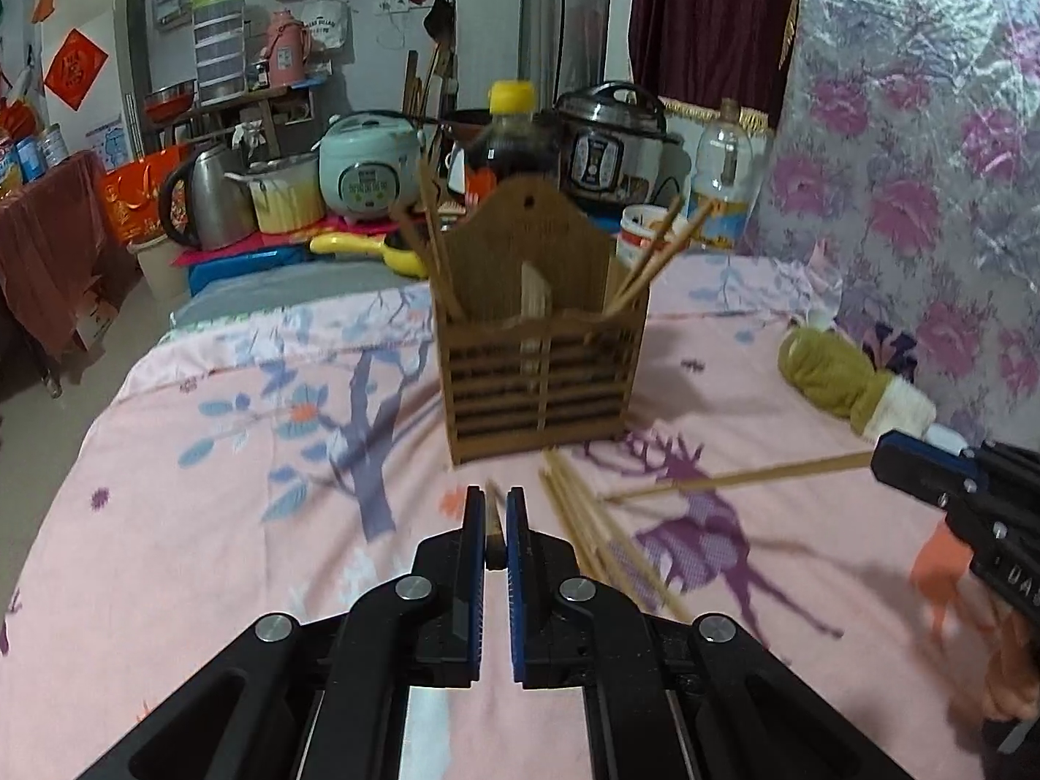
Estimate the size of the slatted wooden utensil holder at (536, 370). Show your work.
Real size ≈ 20.0 cm
Edges: (525, 177), (557, 444)
Size in the image = sqrt((557 - 525)^2 + (444 - 177)^2) = 269 px
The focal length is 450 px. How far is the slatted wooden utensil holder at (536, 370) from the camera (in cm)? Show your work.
Distance = focal length * real size / size in the image = 450 * 20.0 / 269 = 33.5 cm
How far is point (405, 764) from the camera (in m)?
0.164
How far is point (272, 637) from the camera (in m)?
0.062
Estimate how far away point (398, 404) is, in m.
0.382
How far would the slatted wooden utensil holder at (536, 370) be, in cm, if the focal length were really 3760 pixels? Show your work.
Distance = focal length * real size / size in the image = 3760 * 20.0 / 269 = 279.6 cm
